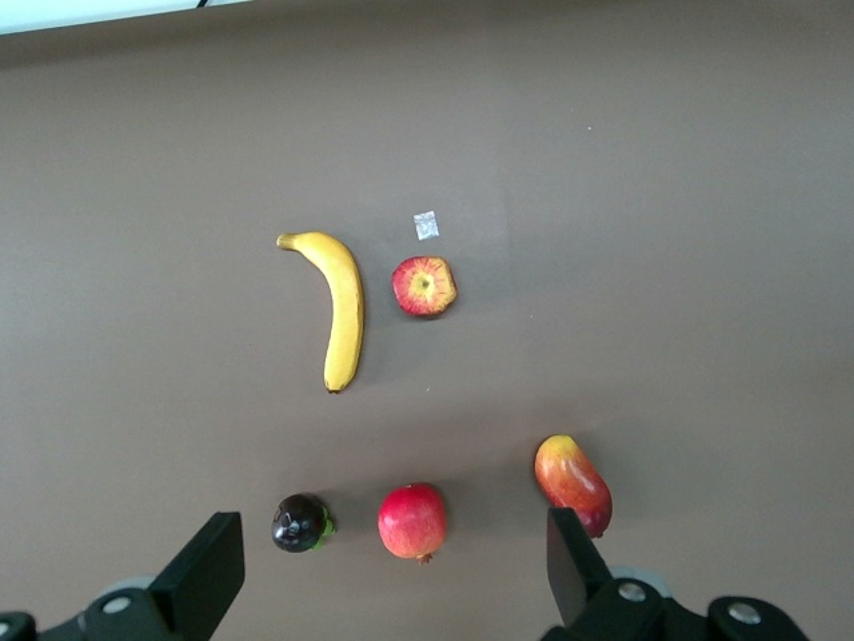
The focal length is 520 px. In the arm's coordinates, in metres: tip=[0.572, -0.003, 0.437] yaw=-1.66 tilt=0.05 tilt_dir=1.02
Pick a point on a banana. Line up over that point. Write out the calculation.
Banana: at (324, 250)
Spot straight below the gripper: (441, 355)
Offset right in the picture ≈ -0.125 m
Offset up in the picture ≈ 0.122 m
Picture right, in the arm's axes = (cos(yaw), sin(yaw)) = (cos(-1.66), sin(-1.66)) = (-0.089, -0.996)
Picture up, in the arm's axes = (-sin(yaw), cos(yaw)) = (0.996, -0.089)
Move = offset right × picture right + offset up × picture up = -0.125 × (-0.089, -0.996) + 0.122 × (0.996, -0.089) = (0.133, 0.114) m
New position = tip + move = (0.572, -0.003) + (0.133, 0.114) = (0.705, 0.111) m
Distance to move = √(0.133² + 0.114²) = 0.175 m
Already lined up (within 0.02 m)? 0.175 ≥ 0.02, so no
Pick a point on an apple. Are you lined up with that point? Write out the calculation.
Apple: at (422, 279)
Spot straight below the gripper: (441, 355)
Offset right in the picture ≈ -0.017 m
Offset up in the picture ≈ 0.086 m
Picture right, in the arm's axes = (cos(yaw), sin(yaw)) = (cos(-1.66), sin(-1.66)) = (-0.089, -0.996)
Picture up, in the arm's axes = (-sin(yaw), cos(yaw)) = (0.996, -0.089)
Move = offset right × picture right + offset up × picture up = -0.017 × (-0.089, -0.996) + 0.086 × (0.996, -0.089) = (0.087, 0.009) m
New position = tip + move = (0.572, -0.003) + (0.087, 0.009) = (0.659, 0.006) m
Distance to move = √(0.087² + 0.009²) = 0.087 m
Lined up (within 0.02 m)? 0.087 ≥ 0.02, so no
